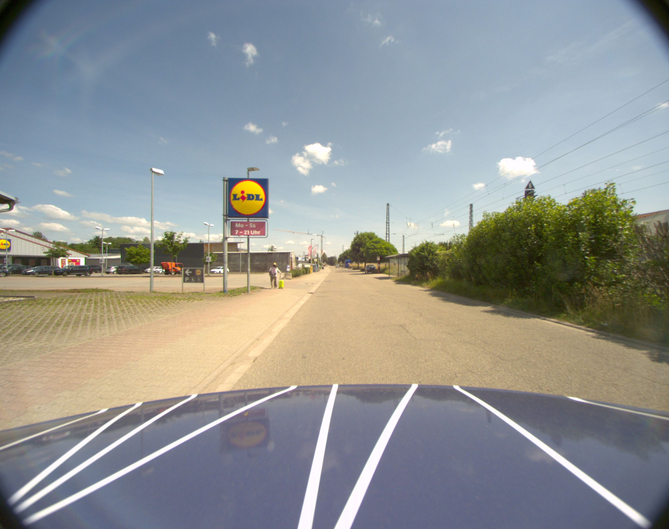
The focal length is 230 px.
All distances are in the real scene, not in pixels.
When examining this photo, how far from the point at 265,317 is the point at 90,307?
609 cm

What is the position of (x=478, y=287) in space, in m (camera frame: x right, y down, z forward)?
(6.43, 0.93, 10.58)

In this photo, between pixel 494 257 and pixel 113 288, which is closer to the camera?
pixel 494 257

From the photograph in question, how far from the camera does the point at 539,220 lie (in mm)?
7732

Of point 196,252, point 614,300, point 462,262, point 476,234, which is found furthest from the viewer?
point 196,252

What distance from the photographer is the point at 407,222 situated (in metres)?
44.0

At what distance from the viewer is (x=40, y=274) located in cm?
3390

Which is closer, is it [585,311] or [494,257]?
[585,311]

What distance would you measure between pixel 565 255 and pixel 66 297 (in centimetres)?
1764

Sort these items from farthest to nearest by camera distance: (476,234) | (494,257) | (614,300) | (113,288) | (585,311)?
(113,288), (476,234), (494,257), (585,311), (614,300)

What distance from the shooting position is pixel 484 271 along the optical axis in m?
10.2

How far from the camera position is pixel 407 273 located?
70.2ft

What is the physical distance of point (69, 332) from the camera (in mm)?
5367

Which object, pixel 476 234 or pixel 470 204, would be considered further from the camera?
pixel 470 204

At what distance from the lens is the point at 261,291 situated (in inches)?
545

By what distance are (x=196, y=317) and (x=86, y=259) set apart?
75.0 m

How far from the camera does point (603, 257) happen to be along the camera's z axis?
595cm

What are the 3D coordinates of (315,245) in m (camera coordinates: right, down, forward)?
(-6.03, -6.43, 71.18)

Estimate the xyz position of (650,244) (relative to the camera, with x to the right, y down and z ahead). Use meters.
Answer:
(6.96, -0.49, 5.19)

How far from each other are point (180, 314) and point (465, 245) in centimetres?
1311

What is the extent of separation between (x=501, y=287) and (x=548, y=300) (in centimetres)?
199

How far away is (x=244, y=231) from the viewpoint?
1155cm

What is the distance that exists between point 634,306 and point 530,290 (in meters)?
2.71
